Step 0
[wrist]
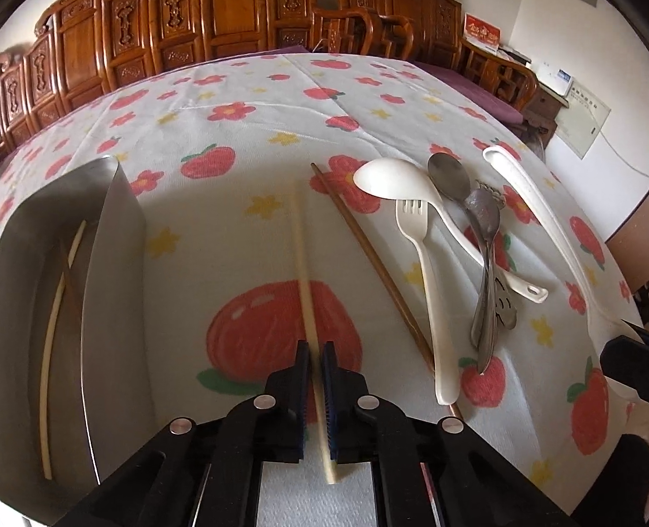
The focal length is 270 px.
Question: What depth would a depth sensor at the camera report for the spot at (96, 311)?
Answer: 7.9 centimetres

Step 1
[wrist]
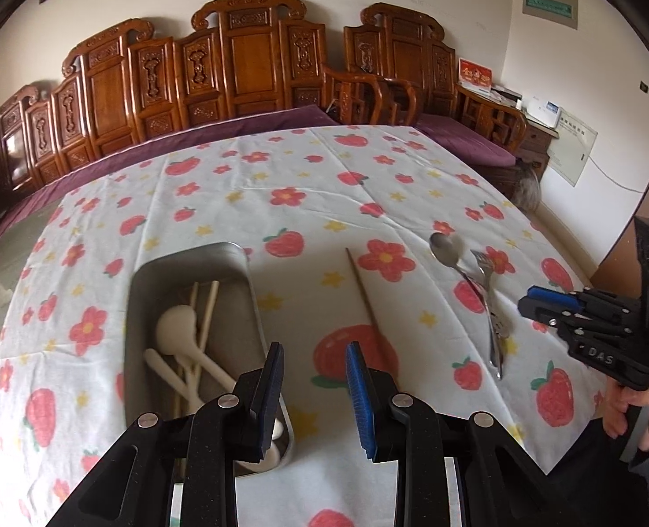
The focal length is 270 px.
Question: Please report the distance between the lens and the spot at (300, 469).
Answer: 16.5 centimetres

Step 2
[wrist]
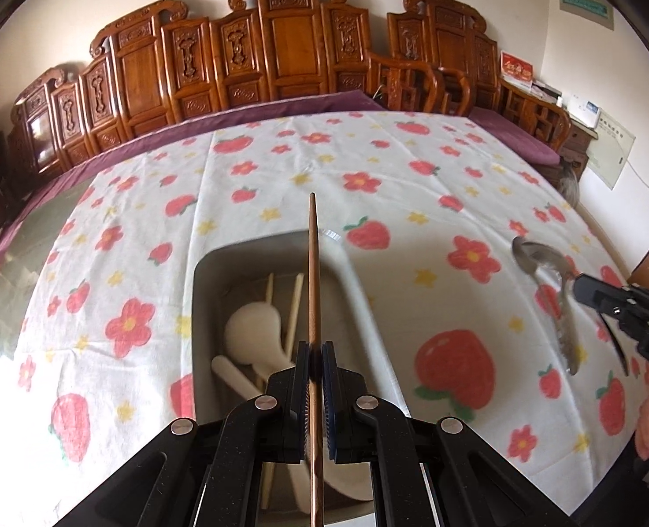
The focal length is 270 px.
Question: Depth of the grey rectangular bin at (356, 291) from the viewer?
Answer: 19.3 centimetres

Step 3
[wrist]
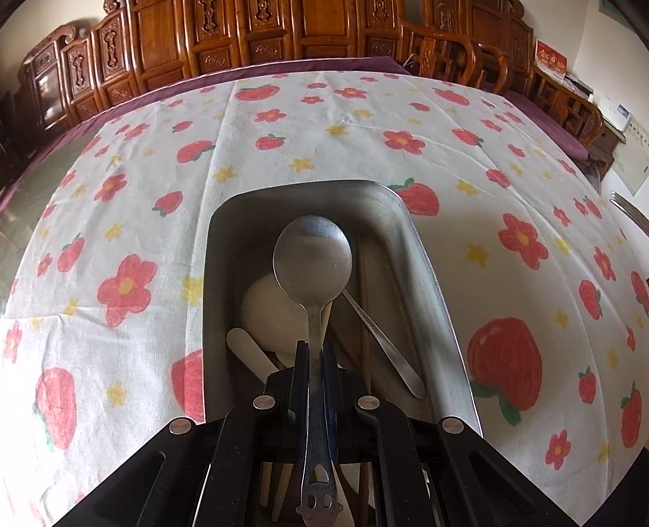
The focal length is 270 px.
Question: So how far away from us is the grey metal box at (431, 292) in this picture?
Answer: 13.8 centimetres

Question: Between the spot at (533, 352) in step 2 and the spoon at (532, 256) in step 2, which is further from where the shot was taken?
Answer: the spoon at (532, 256) in step 2

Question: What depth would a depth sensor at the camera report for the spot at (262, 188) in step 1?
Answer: 42.3 centimetres

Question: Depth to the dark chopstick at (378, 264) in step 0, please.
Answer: 15.8 centimetres

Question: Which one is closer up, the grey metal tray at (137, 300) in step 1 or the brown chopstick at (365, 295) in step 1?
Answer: the grey metal tray

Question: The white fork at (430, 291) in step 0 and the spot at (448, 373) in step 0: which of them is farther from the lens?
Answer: the white fork at (430, 291) in step 0

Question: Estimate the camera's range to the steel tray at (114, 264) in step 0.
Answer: 10.3 centimetres

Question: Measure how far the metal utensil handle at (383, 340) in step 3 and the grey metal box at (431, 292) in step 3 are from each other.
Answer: 5.0 centimetres

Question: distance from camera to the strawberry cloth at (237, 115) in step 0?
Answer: 25.8 centimetres

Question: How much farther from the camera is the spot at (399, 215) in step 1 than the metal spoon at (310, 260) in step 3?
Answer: 24.2 centimetres

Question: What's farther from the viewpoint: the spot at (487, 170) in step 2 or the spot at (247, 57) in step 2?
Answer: the spot at (247, 57) in step 2

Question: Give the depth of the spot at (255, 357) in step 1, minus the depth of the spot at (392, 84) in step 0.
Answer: -14.3 centimetres

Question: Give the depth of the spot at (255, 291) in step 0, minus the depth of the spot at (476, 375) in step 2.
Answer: -4.9 centimetres

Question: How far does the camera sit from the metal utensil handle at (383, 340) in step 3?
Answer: 16.8 centimetres

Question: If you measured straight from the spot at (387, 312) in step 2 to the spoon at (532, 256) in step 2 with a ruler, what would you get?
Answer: 21.6 centimetres

